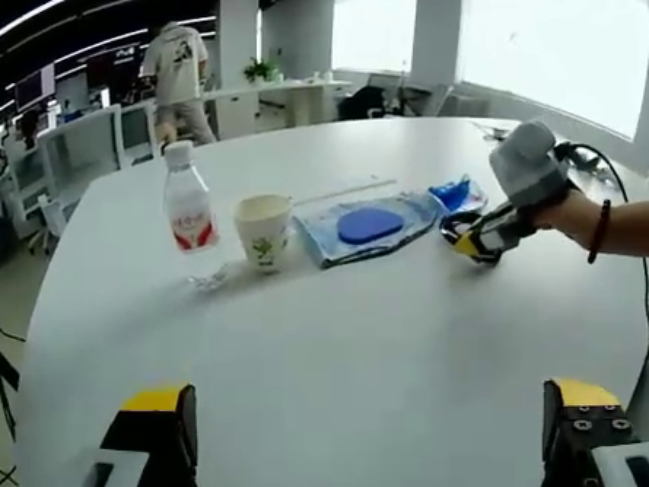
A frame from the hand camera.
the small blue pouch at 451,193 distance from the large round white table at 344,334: 14 inches
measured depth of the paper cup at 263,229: 14 inches
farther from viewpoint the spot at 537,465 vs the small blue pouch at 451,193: The small blue pouch at 451,193
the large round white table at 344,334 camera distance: 12 inches
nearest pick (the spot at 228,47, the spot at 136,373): The spot at 136,373
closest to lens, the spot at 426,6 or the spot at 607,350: The spot at 607,350
